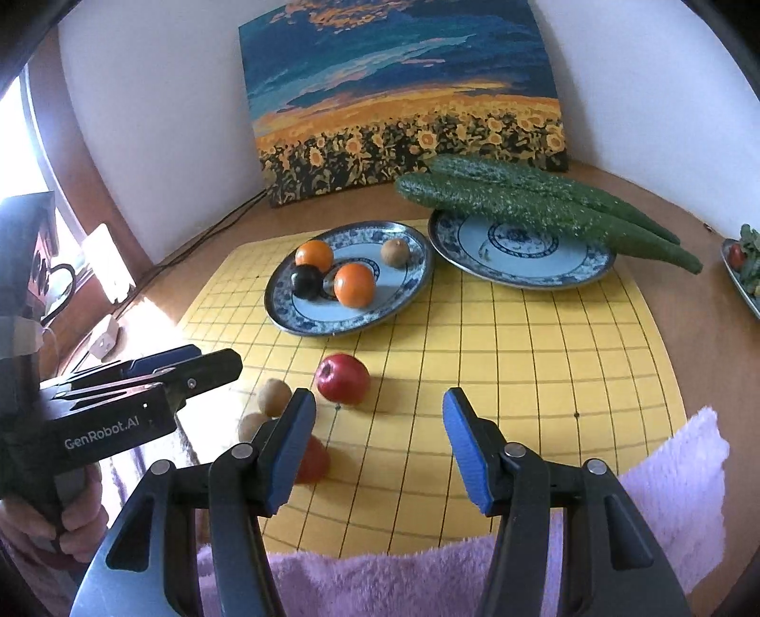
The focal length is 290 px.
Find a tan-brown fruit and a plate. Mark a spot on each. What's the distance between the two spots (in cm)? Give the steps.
Tan-brown fruit: pixel (394, 253), depth ≈ 22.9 cm
Plate: pixel (510, 256), depth ≈ 22.2 cm
Difference in the image plane ≈ 9.7 cm
Depth difference = 22.9 - 22.2 = 0.7 cm
Distance = sqrt(difference in the image plane^2 + depth difference^2) = sqrt(9.7^2 + 0.7^2) = 9.7 cm
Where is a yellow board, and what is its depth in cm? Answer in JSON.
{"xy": [574, 376], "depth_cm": 14.6}
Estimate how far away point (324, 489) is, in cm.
13.8
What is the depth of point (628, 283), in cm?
17.8
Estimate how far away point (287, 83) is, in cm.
33.8
